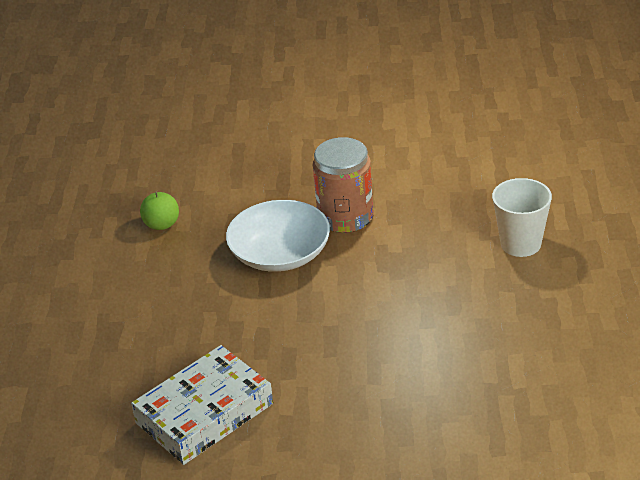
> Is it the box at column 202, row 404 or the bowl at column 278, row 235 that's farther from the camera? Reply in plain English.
From the camera's viewpoint, the farther of the box at column 202, row 404 and the bowl at column 278, row 235 is the bowl.
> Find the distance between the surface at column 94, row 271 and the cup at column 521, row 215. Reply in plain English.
The distance from the surface at column 94, row 271 to the cup at column 521, row 215 is 0.66 m.
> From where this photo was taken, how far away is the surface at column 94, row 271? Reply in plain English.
In camera coordinates, the surface at column 94, row 271 has a depth of 2.14 m.
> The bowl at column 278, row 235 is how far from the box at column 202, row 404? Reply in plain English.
From the box at column 202, row 404 to the bowl at column 278, row 235 it is 0.41 m.
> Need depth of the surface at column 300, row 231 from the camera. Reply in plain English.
The surface at column 300, row 231 sits 2.17 m from the camera.
